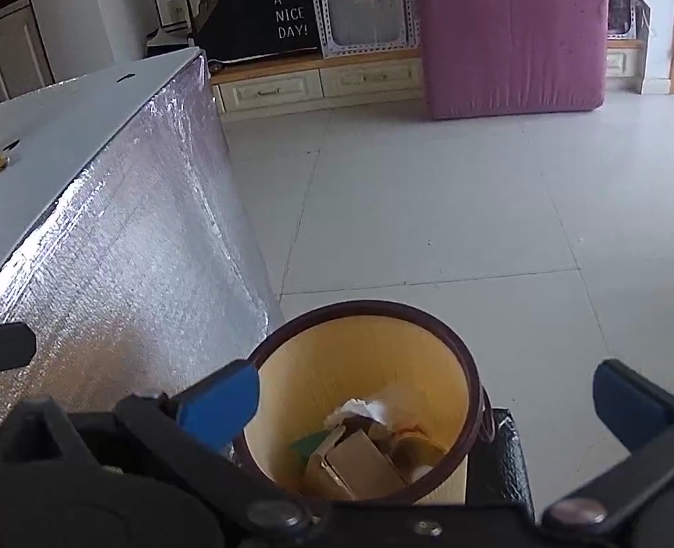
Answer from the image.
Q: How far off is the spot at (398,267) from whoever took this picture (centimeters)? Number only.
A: 140
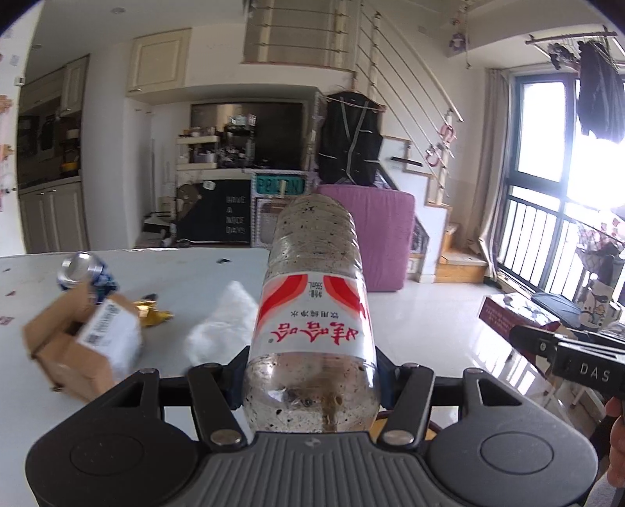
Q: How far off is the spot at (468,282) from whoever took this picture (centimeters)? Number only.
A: 250
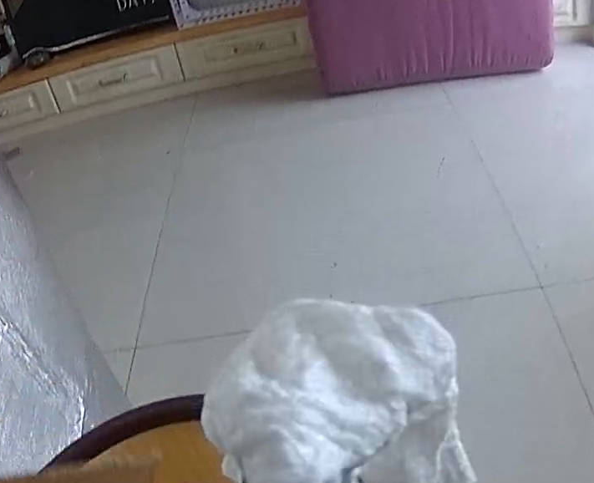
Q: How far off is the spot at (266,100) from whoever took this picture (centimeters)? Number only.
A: 197
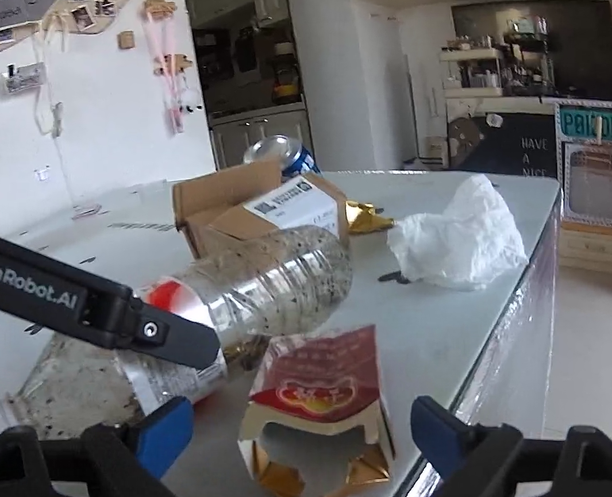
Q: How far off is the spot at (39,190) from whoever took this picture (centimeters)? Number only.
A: 111
